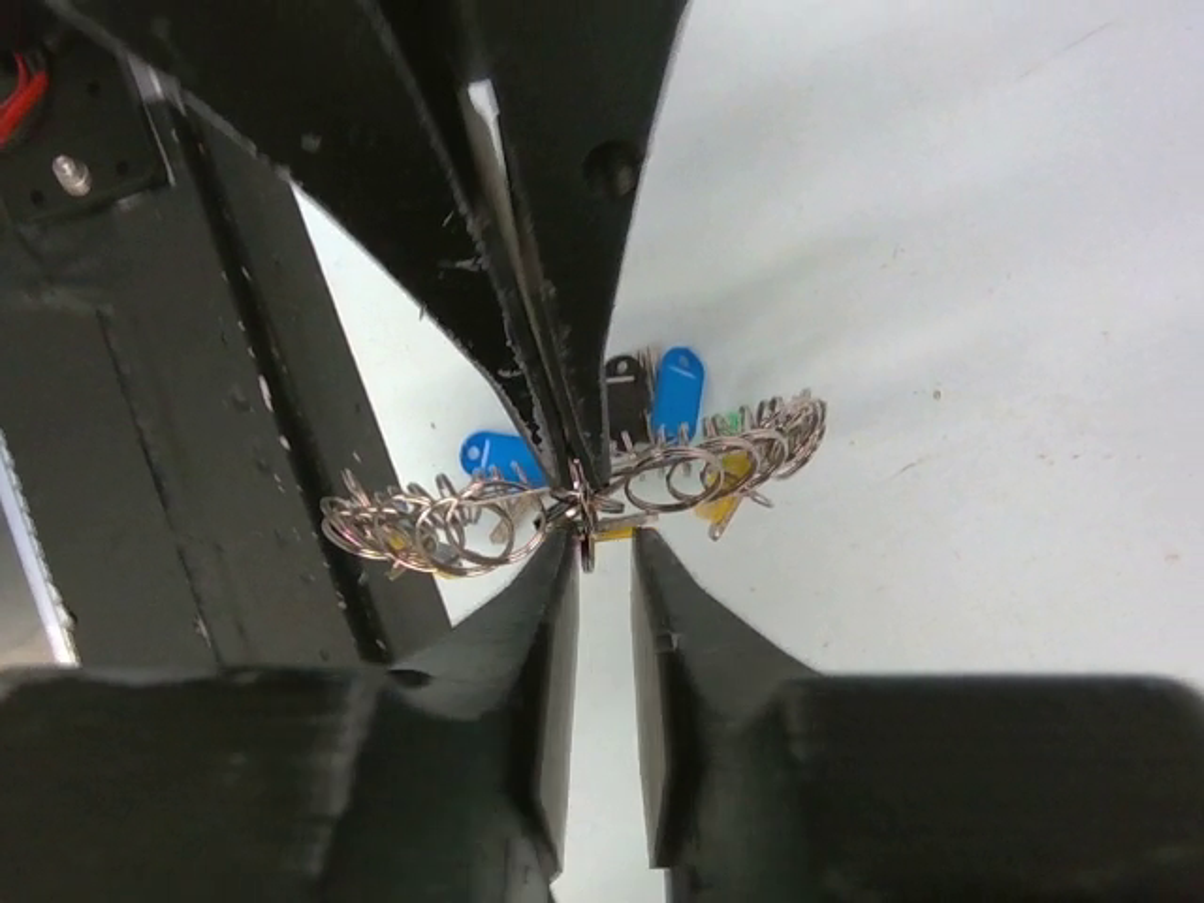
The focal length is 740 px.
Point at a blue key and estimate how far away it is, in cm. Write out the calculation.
Location: (683, 375)
Edge pixels: (654, 391), (701, 398)
Apparent size = √((701 - 654)² + (398 - 391)²) = 48 px
Physical size ≈ 2.2 cm
Distance from the camera = focal length · physical size / apparent size = 740 · 2.2 / 48 = 33.9 cm
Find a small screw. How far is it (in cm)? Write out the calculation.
Location: (68, 170)
Edge pixels: (55, 158), (90, 193)
Apparent size = √((90 - 55)² + (193 - 158)²) = 49 px
Physical size ≈ 2.2 cm
Distance from the camera = focal length · physical size / apparent size = 740 · 2.2 / 49 = 33.2 cm
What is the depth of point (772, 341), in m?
0.347
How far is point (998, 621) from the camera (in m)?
0.338
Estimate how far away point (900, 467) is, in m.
0.343
